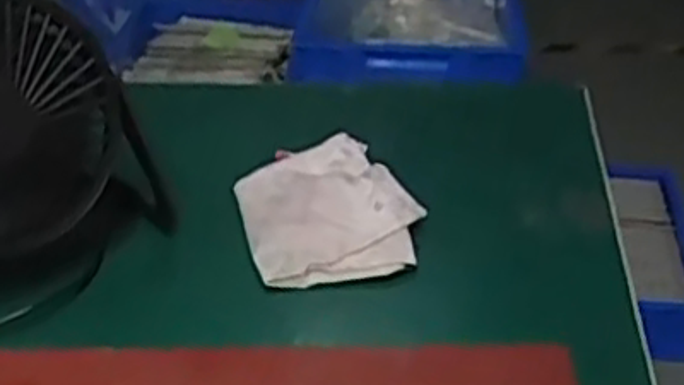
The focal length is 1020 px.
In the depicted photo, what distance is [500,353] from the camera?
0.388 metres

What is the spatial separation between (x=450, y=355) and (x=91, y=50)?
24.0 cm

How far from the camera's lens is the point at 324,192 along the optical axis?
1.779 ft

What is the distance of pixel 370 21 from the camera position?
1.557m

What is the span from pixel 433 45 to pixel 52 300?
2.760 ft

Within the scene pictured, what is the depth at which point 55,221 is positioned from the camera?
495 millimetres

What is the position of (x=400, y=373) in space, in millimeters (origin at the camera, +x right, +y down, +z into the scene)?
(22, 67, 378)

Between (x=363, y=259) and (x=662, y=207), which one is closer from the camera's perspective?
(x=363, y=259)

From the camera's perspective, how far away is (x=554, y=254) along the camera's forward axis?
1.767 feet

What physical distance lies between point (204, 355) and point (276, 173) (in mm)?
183

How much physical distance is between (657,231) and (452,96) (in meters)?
1.119

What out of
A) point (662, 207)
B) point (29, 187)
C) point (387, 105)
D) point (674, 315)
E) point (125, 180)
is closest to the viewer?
point (29, 187)

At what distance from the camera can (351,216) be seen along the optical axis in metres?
0.528

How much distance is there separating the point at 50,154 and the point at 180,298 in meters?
0.107

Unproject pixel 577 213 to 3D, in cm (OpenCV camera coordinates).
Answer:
(12.1, 1.1, 52.9)

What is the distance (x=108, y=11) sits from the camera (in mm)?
2145

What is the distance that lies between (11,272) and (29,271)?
13 millimetres

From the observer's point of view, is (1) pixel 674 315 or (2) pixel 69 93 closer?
(2) pixel 69 93

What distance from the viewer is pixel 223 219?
0.557 metres

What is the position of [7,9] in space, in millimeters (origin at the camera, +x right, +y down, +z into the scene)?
(-154, -84, 469)

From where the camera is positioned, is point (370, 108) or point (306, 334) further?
point (370, 108)

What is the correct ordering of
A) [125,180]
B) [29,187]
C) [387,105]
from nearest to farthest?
[29,187]
[125,180]
[387,105]

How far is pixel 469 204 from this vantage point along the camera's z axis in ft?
1.718
